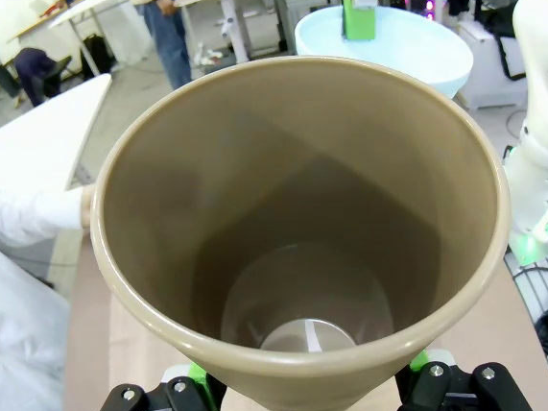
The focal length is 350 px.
<question>Between point column 45, row 255 and point column 267, row 112, which is further from where the shot was taken?</question>
<answer>point column 45, row 255</answer>
<question>Point column 72, row 253 is it farther from camera than point column 289, row 186?</question>
<answer>yep</answer>
<question>Which of these two is further from the camera: point column 419, row 192, point column 470, row 112?</question>
<answer>point column 470, row 112</answer>
<question>So how far away from us is point column 68, row 71 in this picture in feet?</question>
<answer>10.1 ft</answer>
